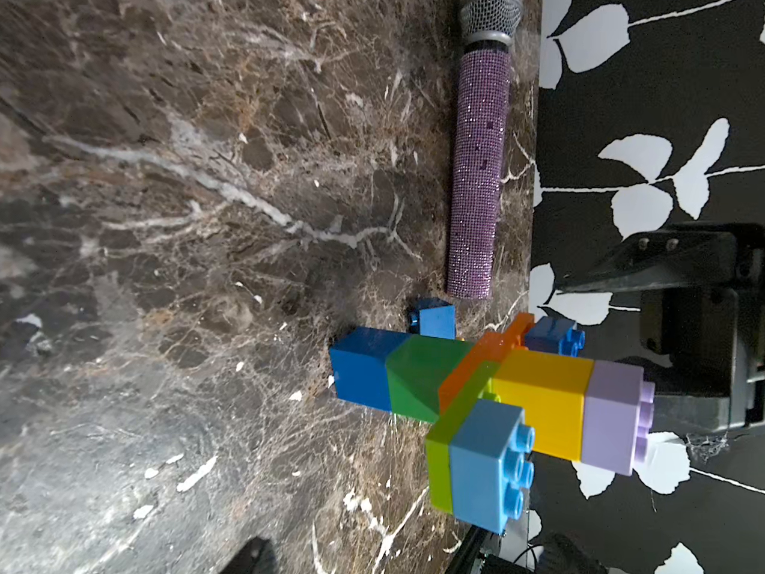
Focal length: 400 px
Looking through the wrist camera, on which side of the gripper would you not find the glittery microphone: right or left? left
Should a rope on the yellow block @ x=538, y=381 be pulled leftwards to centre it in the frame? yes
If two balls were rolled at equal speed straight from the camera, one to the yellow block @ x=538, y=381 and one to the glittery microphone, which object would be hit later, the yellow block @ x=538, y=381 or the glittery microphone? the glittery microphone
